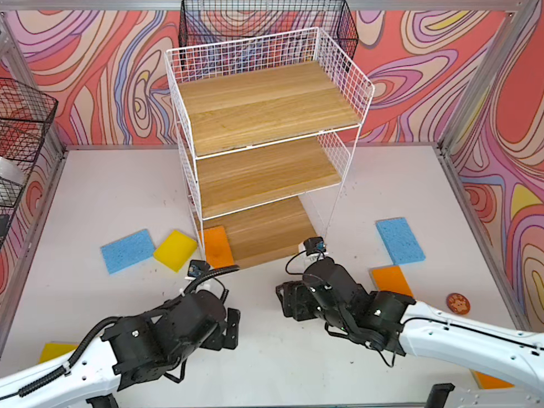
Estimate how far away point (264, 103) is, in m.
0.73
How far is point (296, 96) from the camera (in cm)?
74.3
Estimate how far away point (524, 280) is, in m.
0.95
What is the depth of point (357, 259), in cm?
99.6
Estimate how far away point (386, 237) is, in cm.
102.0
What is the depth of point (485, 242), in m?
1.08
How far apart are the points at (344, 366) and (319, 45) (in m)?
0.65
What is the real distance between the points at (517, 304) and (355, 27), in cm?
77.6
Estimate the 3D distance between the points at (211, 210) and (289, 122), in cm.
22.4
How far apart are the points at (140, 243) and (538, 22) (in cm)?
105.5
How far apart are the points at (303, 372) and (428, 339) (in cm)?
35.6
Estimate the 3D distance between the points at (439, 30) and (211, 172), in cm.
68.9
